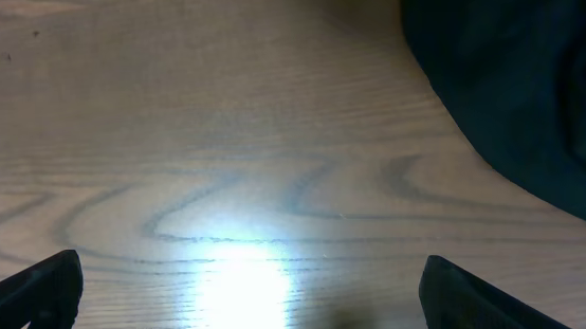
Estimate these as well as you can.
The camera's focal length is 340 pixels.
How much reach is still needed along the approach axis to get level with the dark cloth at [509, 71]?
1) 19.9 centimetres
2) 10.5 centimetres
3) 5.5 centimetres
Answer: 1)
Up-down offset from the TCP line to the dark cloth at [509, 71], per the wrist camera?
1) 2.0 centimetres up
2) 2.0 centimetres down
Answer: 1)
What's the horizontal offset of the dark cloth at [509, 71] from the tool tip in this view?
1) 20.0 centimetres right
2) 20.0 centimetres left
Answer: 1)
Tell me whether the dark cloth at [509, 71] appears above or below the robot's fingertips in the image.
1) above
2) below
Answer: 1)
